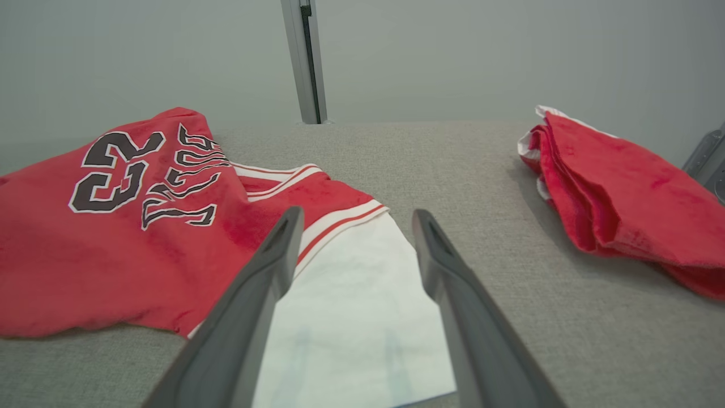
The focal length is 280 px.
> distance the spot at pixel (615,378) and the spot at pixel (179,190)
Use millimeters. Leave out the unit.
323
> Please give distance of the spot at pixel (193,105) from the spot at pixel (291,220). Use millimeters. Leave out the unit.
719
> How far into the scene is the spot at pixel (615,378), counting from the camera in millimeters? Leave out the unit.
133
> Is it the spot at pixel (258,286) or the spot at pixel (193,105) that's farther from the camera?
spot at pixel (193,105)
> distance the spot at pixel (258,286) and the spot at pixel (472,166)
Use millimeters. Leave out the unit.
259
